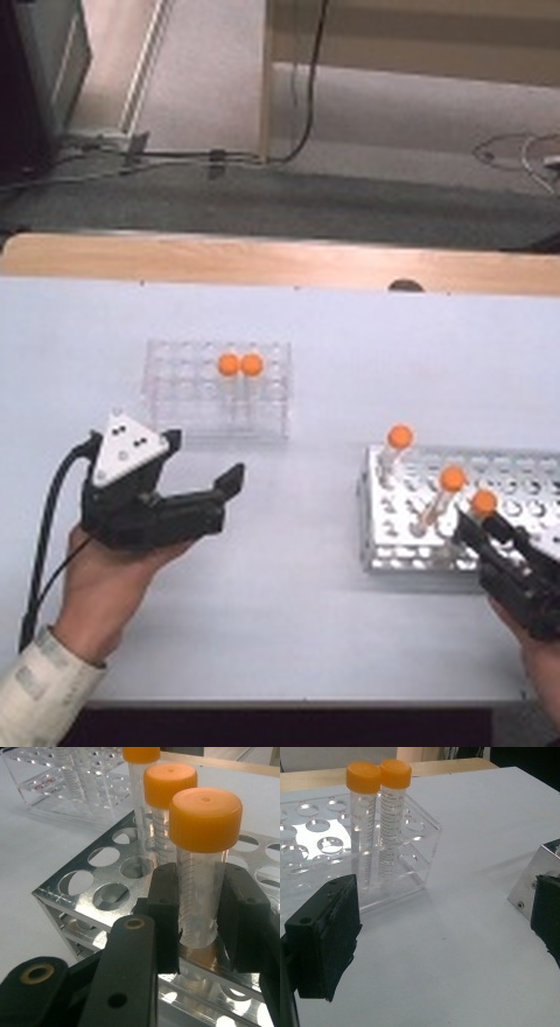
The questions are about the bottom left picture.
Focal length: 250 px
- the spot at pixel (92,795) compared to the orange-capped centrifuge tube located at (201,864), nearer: orange-capped centrifuge tube located at (201,864)
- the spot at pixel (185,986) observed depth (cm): 11.5
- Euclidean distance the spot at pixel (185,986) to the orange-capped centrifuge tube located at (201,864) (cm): 7.0
